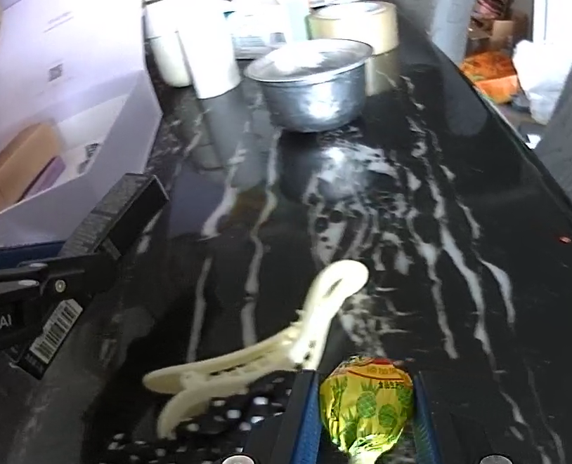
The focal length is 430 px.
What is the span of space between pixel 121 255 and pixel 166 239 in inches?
2.59

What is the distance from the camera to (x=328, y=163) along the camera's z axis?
0.970 ft

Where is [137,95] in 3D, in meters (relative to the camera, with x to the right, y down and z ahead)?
(-0.143, -0.128, 0.378)

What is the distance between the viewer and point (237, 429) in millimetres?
137

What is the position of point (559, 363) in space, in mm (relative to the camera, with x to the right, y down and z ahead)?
(109, 53, 144)

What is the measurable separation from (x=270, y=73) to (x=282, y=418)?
0.307 meters

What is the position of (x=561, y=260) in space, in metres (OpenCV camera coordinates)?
(0.136, 0.012, 0.184)

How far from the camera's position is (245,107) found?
41.4cm

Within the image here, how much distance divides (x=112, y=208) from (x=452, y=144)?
22.2cm

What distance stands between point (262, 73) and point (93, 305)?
21.7 cm

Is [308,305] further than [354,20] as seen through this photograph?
No

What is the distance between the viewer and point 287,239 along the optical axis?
0.802 feet

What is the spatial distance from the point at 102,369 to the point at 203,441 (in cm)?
9.5

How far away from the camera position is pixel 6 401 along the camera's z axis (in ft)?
0.668

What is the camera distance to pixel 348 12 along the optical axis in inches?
19.29

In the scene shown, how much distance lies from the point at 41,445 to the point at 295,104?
0.270 metres

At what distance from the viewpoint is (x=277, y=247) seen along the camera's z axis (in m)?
0.241

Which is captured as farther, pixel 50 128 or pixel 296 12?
pixel 296 12

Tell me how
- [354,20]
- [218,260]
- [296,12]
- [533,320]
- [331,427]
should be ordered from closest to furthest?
[331,427]
[533,320]
[218,260]
[354,20]
[296,12]

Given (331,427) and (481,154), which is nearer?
(331,427)

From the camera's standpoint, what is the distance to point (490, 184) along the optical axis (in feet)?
0.791

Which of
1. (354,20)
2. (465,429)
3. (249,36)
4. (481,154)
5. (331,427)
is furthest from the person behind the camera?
(249,36)

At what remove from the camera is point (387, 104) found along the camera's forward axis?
1.144 ft
